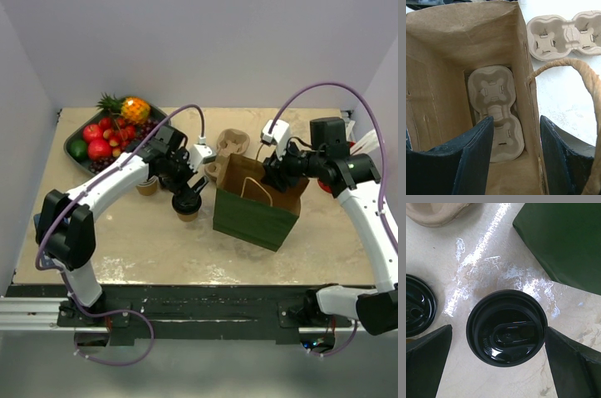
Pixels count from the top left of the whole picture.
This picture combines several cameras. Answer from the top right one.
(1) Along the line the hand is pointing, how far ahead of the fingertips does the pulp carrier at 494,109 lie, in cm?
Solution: 14.0 cm.
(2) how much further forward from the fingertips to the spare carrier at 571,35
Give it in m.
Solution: 0.271 m.
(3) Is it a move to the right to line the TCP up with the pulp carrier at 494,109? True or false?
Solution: False.
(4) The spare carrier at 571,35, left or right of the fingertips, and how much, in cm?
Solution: Right 12.5 cm.
